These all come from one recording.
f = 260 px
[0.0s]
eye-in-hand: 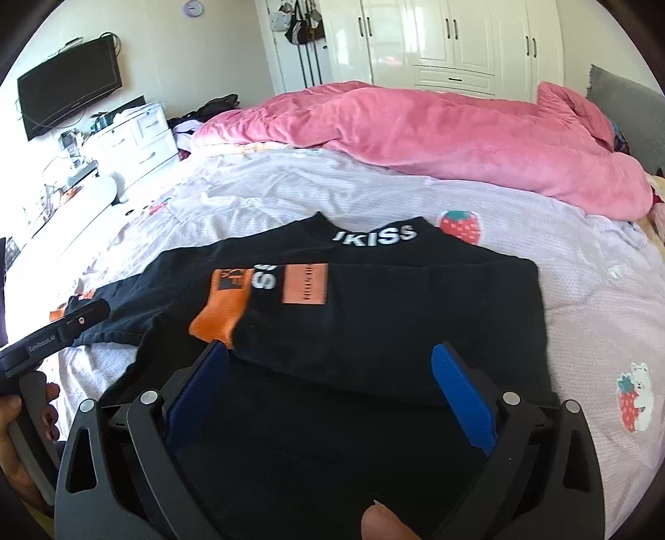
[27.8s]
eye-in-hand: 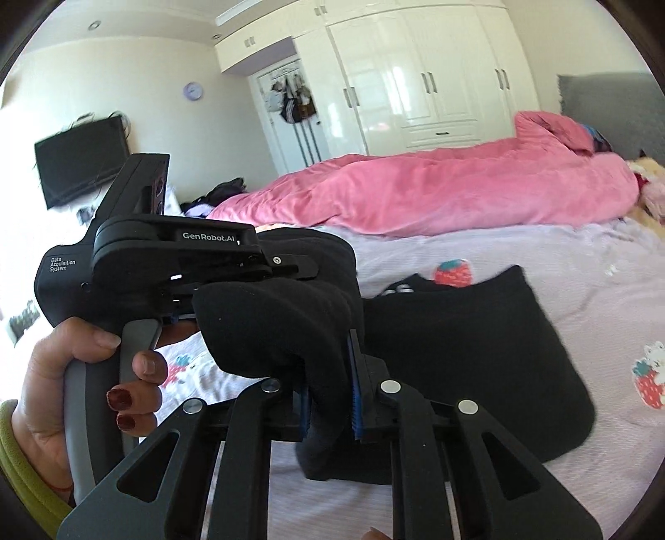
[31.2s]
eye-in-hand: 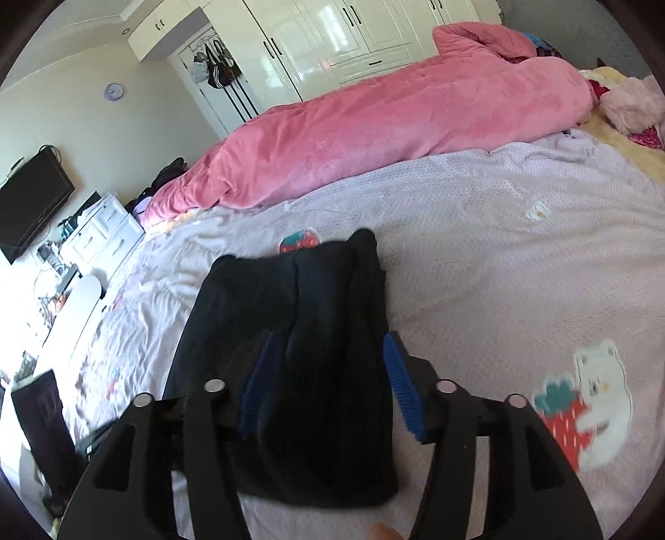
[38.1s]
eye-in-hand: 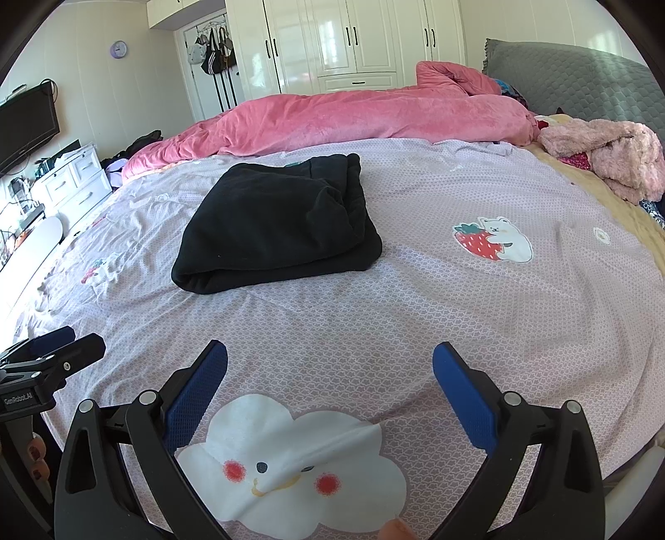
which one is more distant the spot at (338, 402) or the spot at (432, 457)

spot at (338, 402)

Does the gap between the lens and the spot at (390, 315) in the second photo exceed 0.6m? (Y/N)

N

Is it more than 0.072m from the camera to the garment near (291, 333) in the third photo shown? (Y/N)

Y

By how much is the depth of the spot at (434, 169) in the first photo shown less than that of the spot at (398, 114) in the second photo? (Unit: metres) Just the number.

1.745

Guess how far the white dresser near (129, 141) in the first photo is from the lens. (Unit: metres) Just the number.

0.999

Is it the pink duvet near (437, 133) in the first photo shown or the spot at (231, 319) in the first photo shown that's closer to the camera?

spot at (231, 319) in the first photo shown

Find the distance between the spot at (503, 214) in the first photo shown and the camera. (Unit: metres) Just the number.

0.291

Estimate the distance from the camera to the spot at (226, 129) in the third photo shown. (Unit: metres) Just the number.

2.853

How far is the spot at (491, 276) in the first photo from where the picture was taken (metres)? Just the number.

0.219

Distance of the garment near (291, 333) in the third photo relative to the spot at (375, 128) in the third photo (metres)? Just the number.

0.276

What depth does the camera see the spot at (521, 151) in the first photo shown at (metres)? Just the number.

0.278

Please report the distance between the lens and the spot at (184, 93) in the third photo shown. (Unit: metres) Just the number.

2.269

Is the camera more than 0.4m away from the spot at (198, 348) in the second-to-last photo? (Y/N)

N

